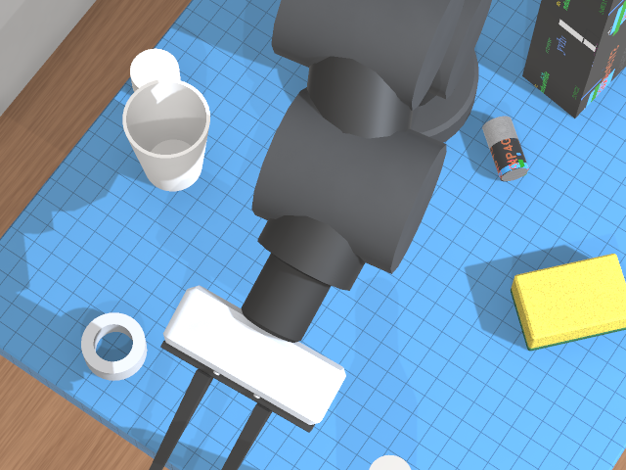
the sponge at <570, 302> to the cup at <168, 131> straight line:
0.37 metres.
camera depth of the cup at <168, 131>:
1.58 metres.
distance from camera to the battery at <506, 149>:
1.57 metres.
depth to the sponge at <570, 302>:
1.51 metres.
